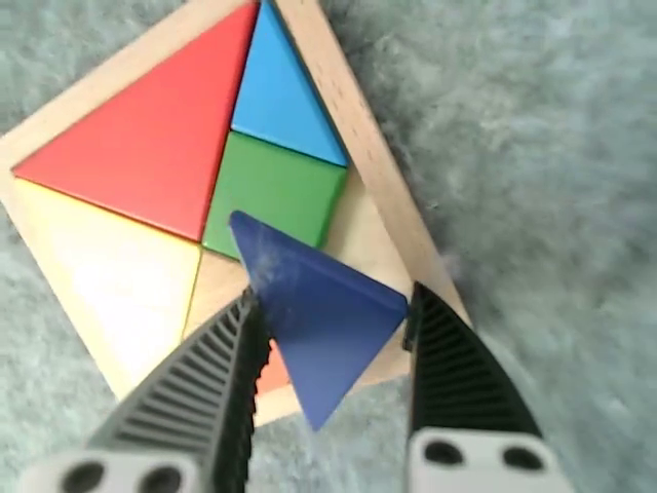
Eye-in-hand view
How far is the spot at (423, 403) from where the picture was taken? 8.6 centimetres
The spot at (46, 42) is how far from the camera? 14.6 centimetres
Give the depth of the spot at (240, 359) relative to the camera. 9.8 centimetres
The spot at (507, 46) and the spot at (422, 463): which is further from the camera? the spot at (507, 46)
Please compute the straight-line distance between the spot at (46, 42) and the spot at (422, 463). 16.1 centimetres
camera to the spot at (326, 172) distance pls 12.8 centimetres
Report the point-to-point distance between the spot at (326, 172) and the spot at (507, 46). 5.6 centimetres
